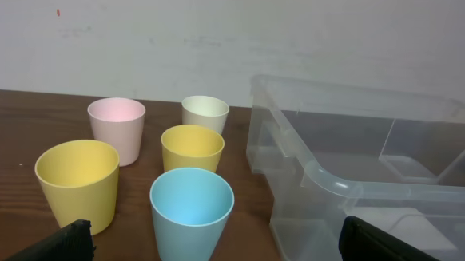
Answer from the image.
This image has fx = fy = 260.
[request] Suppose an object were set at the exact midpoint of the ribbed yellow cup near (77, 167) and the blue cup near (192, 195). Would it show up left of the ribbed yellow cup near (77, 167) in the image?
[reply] No.
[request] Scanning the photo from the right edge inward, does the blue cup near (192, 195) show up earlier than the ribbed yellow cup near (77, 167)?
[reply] Yes.
